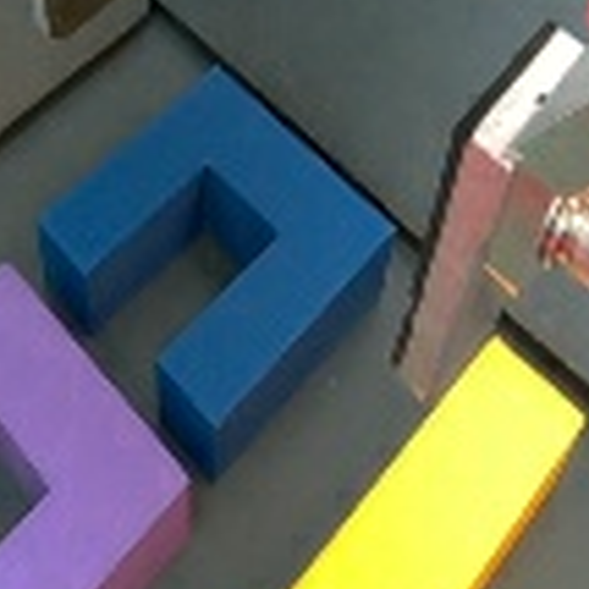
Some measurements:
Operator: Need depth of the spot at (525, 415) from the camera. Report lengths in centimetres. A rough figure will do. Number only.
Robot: 30
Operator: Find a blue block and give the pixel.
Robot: (300, 244)
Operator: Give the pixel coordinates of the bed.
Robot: bed not found
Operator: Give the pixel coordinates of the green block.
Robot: not visible
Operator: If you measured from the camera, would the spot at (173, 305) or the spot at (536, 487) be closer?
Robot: spot at (536, 487)
